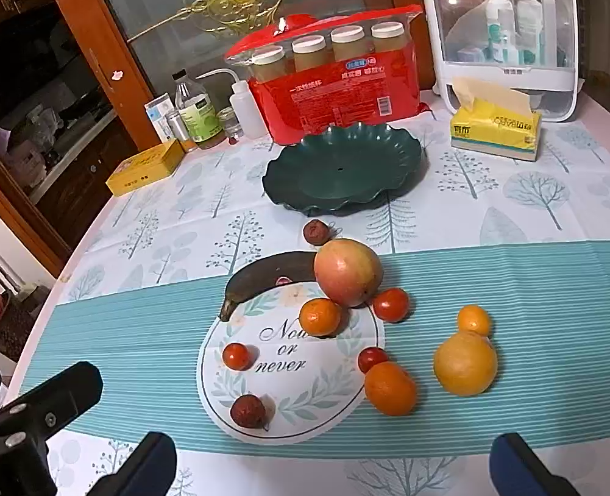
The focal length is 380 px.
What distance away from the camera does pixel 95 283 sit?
0.584 metres

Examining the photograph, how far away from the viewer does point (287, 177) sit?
1.923 feet

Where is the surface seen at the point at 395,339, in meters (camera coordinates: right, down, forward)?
(0.085, 0.085, 0.335)

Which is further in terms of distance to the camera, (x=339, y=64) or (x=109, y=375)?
(x=339, y=64)

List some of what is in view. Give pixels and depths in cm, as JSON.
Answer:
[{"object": "green plate", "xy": [343, 166], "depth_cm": 57.0}]

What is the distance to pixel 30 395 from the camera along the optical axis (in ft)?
0.319

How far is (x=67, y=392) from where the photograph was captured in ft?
0.364

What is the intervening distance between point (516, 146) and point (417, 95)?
0.767 feet

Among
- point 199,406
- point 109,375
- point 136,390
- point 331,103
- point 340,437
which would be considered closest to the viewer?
point 340,437

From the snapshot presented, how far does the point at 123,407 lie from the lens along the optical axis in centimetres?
37.3

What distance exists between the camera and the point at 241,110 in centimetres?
73.5

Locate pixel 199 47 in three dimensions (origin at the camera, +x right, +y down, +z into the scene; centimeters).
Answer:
(-24.9, -48.3, 76.7)

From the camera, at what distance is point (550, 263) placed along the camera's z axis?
34.1 centimetres

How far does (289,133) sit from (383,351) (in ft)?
1.582

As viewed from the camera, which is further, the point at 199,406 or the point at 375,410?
the point at 199,406

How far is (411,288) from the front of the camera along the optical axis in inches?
14.69

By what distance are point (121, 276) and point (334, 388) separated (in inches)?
16.66

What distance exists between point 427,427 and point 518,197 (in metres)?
0.323
